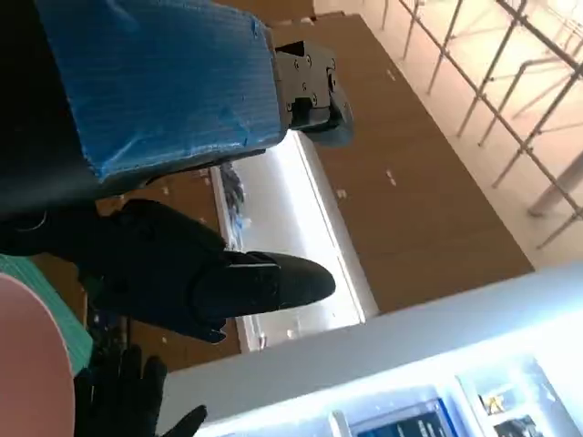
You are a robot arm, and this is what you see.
- What is the distance between the surface at (497, 383) and the surface at (51, 304), measured point to point? Reply in plain English.
- Just about 1139 mm.
- closer one? the surface at (51, 304) / the surface at (457, 307)
Reply in plain English.
- The closer one is the surface at (51, 304).
- Does the surface at (494, 293) sit beyond the 400 mm mark from the camera? Write 1 for yes and 0 for no.
- 1
- In three-dimensional space, how far apart are the surface at (494, 293) and the surface at (557, 381)? Reply in plain English.
- It's about 335 mm.
- Could you estimate how far the surface at (557, 381) is from the camera? Reply in plain English.
- 1032 mm, roughly.
- please estimate depth for the surface at (190, 404)
Reply in plain English.
- Around 904 mm.
- From where this photo was taken, how far away is the surface at (497, 383)? Reply in plain English.
- 1031 mm, roughly.
- What's the 3D distance the surface at (520, 340) to the surface at (190, 404)? Reply in plain English.
- Around 899 mm, point to point.
